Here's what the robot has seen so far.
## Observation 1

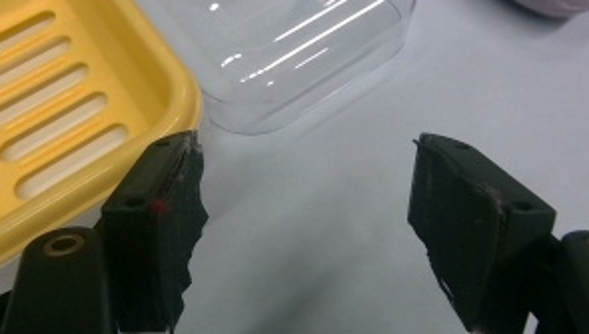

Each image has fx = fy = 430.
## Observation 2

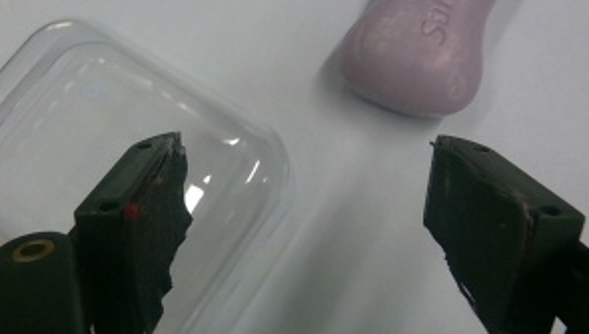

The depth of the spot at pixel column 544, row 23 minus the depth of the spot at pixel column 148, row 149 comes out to 8.7 cm.
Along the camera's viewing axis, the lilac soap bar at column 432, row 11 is 14.9 cm out.
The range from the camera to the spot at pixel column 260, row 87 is 18.2 cm.
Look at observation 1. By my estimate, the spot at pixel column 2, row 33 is 17.0 cm from the camera.
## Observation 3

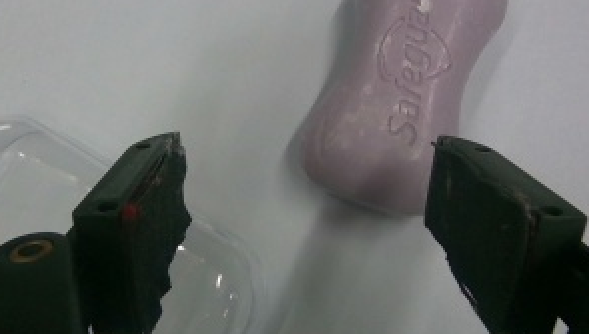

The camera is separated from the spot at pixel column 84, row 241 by 6.9 cm.
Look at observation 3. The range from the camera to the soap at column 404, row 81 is 13.4 cm.
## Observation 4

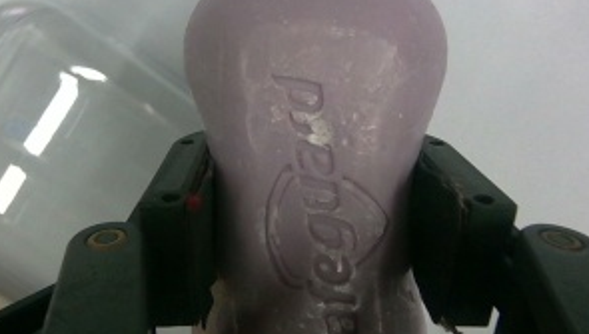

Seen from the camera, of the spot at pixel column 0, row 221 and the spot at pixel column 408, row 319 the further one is the spot at pixel column 0, row 221.
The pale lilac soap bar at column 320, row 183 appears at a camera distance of 6.9 cm.
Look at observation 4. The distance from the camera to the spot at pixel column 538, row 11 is 14.5 cm.
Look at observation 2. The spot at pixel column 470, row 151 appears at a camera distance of 9.2 cm.
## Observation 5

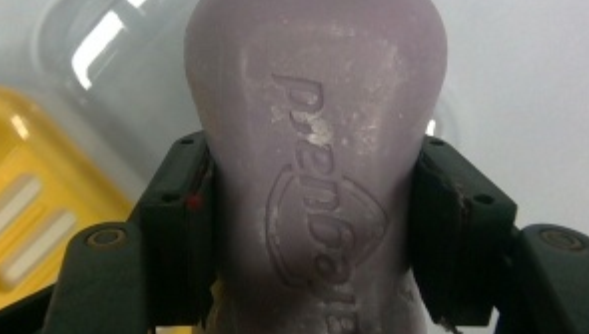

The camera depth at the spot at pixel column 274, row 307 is 7.3 cm.
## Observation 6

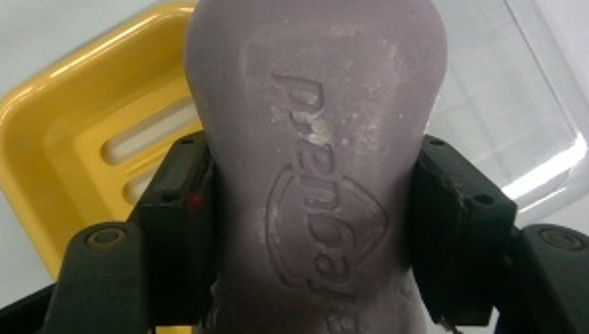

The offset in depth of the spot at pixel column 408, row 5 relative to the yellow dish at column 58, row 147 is -8.2 cm.
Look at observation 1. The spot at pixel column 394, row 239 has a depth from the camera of 14.6 cm.
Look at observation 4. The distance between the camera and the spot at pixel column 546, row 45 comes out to 14.7 cm.
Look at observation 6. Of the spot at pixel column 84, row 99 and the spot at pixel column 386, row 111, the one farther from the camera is the spot at pixel column 84, row 99.
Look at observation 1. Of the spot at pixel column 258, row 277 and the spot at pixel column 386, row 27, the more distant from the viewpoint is the spot at pixel column 386, row 27.
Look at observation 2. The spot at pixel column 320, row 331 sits 15.3 cm from the camera.
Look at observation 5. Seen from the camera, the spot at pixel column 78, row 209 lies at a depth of 15.1 cm.
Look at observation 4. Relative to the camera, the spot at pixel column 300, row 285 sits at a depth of 7.2 cm.
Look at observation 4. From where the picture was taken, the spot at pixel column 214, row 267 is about 8.0 cm away.
